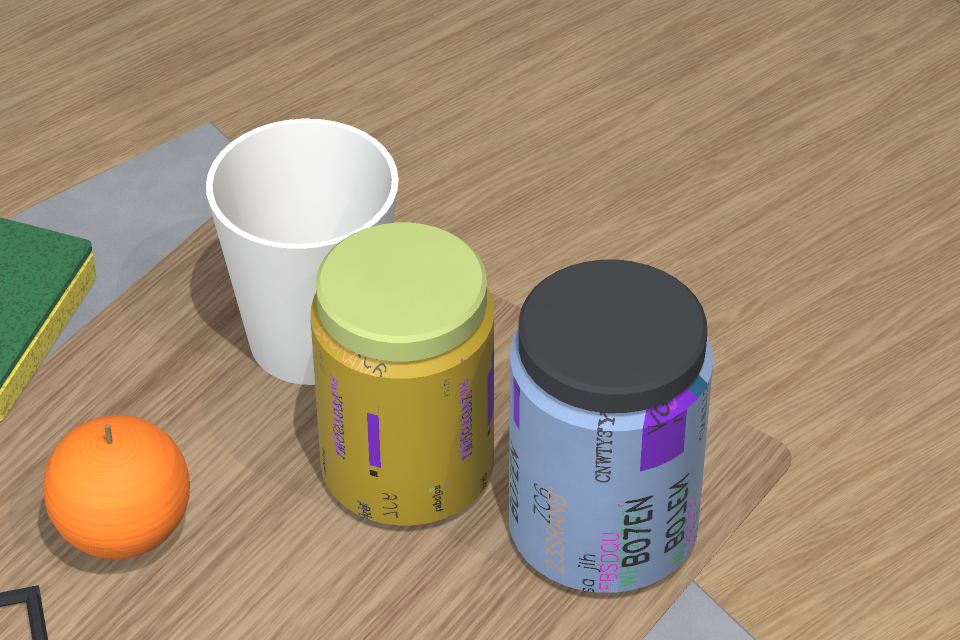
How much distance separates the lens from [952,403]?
204.1cm

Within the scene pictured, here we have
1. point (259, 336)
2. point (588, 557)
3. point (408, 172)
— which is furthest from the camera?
point (408, 172)

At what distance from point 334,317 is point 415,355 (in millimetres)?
37

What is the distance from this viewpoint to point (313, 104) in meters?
2.295

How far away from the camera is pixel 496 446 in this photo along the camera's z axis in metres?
1.178

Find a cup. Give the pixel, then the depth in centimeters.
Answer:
[293, 205], 121.0 centimeters

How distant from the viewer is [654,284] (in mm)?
1068

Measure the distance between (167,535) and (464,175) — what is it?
1.139 metres

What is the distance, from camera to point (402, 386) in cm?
107.4

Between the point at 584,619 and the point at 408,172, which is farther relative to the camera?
the point at 408,172

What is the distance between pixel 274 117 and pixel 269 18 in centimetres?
13.8

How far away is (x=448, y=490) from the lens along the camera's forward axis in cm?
112.9

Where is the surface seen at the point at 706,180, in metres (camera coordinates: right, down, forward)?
(0.194, -0.119, 2.224)

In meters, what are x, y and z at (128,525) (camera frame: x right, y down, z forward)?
(-0.149, 0.087, 1.098)

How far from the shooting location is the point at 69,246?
123.4cm

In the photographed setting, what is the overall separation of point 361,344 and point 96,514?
0.137 metres

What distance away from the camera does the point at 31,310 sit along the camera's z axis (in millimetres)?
1204

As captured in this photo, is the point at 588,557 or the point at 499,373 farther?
the point at 499,373
